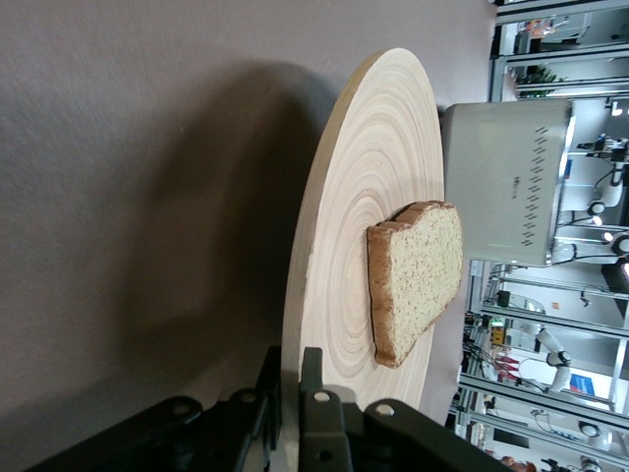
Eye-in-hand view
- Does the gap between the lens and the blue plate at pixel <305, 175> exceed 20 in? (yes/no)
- I can't tell, because I don't see any blue plate.
- Do you have the plate in sight? (yes/no)
- yes
